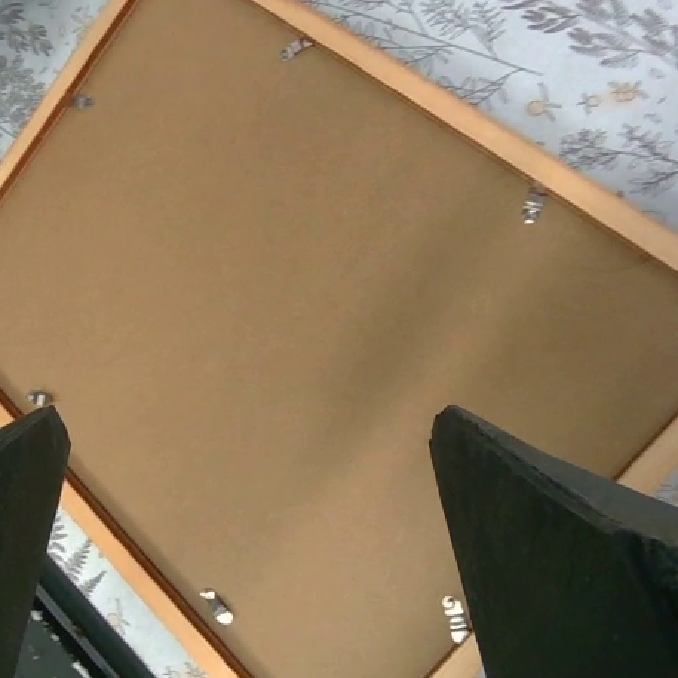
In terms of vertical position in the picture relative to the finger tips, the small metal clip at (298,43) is further up.
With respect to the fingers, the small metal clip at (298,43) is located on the right.
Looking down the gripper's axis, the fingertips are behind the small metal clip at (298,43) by 30 cm.
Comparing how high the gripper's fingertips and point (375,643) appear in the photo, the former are higher.
